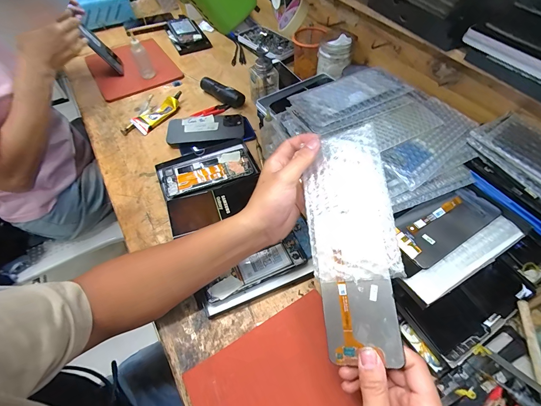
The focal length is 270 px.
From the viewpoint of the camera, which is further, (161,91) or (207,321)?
(161,91)

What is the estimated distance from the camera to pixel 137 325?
344mm

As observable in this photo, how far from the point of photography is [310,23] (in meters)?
0.644

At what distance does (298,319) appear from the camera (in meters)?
0.369

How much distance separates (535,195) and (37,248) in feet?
3.386

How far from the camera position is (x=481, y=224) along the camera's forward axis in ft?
1.183

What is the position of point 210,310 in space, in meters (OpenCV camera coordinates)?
(-0.083, 0.149, 0.376)

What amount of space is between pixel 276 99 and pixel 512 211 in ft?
1.380

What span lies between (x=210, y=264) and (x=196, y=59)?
2.092ft

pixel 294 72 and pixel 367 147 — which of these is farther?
pixel 294 72

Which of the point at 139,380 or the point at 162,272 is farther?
the point at 139,380

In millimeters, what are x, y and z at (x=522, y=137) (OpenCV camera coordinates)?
(322, -83, 347)

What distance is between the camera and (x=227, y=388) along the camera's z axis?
32.2 cm

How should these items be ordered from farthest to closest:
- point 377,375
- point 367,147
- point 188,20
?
point 188,20 → point 367,147 → point 377,375

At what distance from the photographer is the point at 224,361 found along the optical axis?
1.108ft

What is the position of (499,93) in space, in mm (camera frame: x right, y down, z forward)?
(330, -158, 392)

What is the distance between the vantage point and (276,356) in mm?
344

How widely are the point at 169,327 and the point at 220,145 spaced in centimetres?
33.7

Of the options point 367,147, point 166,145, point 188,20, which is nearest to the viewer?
point 367,147

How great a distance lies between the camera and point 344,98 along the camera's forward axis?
398 mm

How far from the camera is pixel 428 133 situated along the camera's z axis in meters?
0.385

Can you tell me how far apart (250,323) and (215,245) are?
0.419 ft

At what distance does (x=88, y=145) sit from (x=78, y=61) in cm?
20.9
